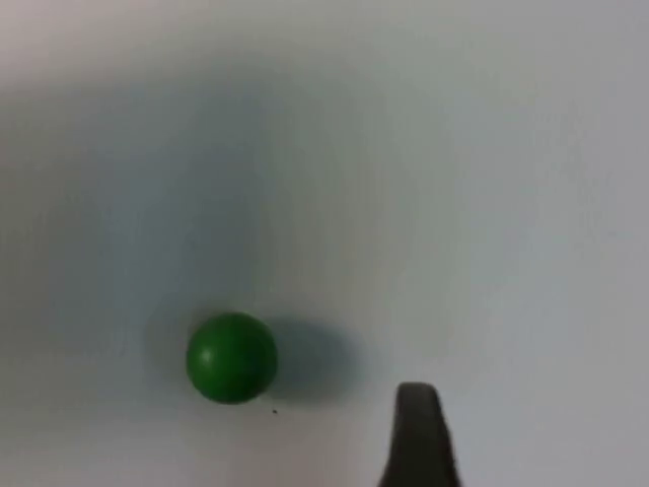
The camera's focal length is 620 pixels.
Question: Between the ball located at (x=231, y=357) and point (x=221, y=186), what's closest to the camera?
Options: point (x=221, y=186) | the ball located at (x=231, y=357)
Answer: the ball located at (x=231, y=357)

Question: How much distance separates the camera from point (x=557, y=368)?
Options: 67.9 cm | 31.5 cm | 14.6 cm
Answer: 31.5 cm

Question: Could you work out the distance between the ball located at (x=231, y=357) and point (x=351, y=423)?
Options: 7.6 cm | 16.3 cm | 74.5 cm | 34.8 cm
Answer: 7.6 cm

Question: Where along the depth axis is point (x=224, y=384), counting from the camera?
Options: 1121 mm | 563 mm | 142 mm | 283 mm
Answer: 283 mm

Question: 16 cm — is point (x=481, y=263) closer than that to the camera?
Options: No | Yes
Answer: No

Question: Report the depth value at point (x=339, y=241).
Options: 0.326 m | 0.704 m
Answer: 0.326 m

